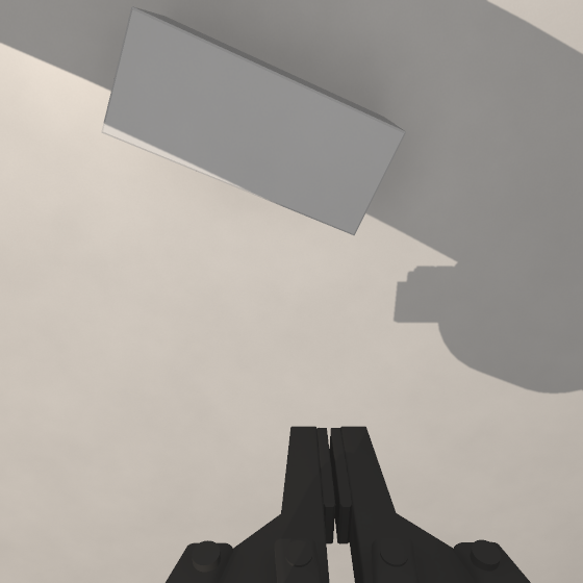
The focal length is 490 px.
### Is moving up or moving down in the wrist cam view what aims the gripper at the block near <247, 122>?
up

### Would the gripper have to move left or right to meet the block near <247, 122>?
left

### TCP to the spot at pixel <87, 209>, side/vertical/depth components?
left 11.2 cm, up 1.4 cm, forward 15.9 cm

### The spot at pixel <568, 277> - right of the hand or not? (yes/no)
yes

